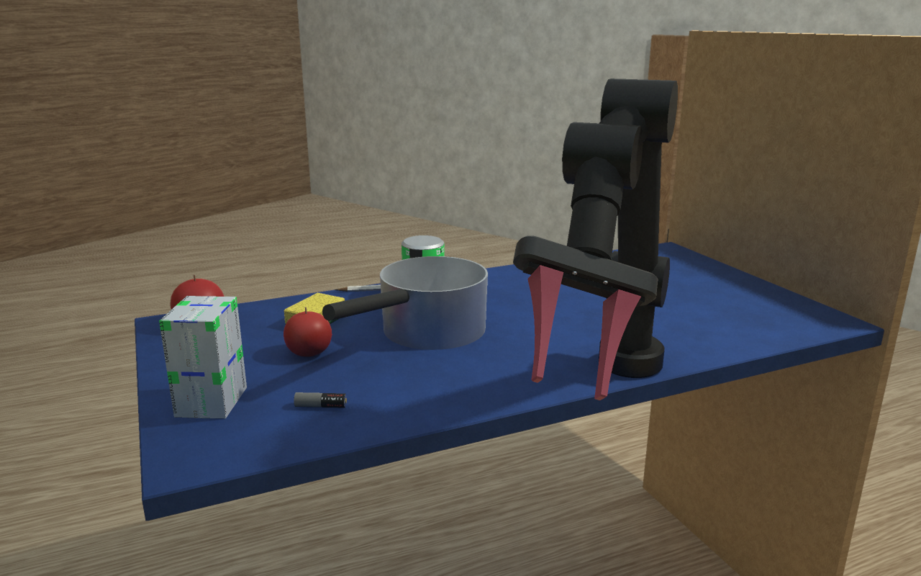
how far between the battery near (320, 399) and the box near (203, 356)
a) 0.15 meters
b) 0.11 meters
a) 0.15 meters
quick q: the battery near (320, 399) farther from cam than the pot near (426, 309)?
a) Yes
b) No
b) No
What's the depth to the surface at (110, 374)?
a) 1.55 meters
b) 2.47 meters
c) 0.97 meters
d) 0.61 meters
b) 2.47 meters
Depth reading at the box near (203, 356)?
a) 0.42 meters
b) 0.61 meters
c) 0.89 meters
c) 0.89 meters
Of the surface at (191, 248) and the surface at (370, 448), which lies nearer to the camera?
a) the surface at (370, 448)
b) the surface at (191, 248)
a) the surface at (370, 448)
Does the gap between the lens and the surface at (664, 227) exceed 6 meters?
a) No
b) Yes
a) No
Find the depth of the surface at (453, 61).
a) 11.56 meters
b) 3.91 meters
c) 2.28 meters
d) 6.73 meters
b) 3.91 meters
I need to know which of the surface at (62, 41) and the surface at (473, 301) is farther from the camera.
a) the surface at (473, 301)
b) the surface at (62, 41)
b) the surface at (62, 41)
